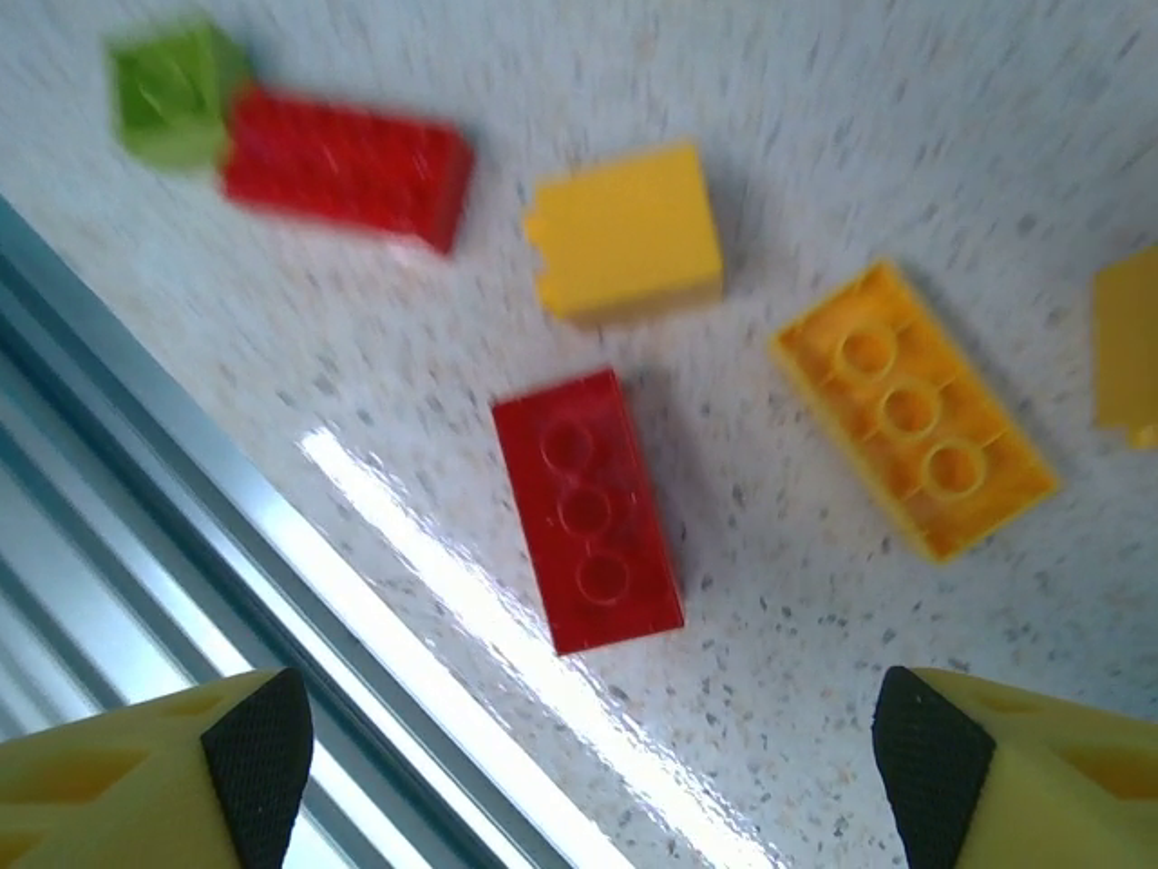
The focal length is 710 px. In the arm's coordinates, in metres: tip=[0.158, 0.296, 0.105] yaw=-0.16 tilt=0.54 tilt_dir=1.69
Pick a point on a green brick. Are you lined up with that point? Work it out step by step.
Green brick: at (178, 76)
Where the gripper would land: (641, 608)
Error right in the picture ≈ -0.126 m
Error up in the picture ≈ 0.142 m
Picture right, in the arm's axes = (cos(yaw), sin(yaw)) = (cos(-0.16), sin(-0.16)) = (0.987, -0.159)
Picture up, in the arm's axes = (-sin(yaw), cos(yaw)) = (0.159, 0.987)
Move = error right × picture right + error up × picture up = -0.126 × (0.987, -0.159) + 0.142 × (0.159, 0.987) = (-0.102, 0.160) m
Goal = tip + move = (0.158, 0.296) + (-0.102, 0.160) = (0.056, 0.456) m
Distance to move = √((-0.102)² + 0.160²) = 0.190 m
Lined up (within 0.02 m)? 0.190 ≥ 0.02, so no
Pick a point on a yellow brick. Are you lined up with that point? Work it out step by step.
Yellow brick: at (621, 230)
Where the gripper would land: (641, 608)
Error right in the picture ≈ -0.003 m
Error up in the picture ≈ 0.087 m
Picture right, in the arm's axes = (cos(yaw), sin(yaw)) = (cos(-0.16), sin(-0.16)) = (0.987, -0.159)
Picture up, in the arm's axes = (-sin(yaw), cos(yaw)) = (0.159, 0.987)
Move = error right × picture right + error up × picture up = -0.003 × (0.987, -0.159) + 0.087 × (0.159, 0.987) = (0.011, 0.086) m
Goal = tip + move = (0.158, 0.296) + (0.011, 0.086) = (0.169, 0.382) m
Distance to move = √(0.011² + 0.086²) = 0.087 m
Lined up (within 0.02 m)? 0.087 ≥ 0.02, so no
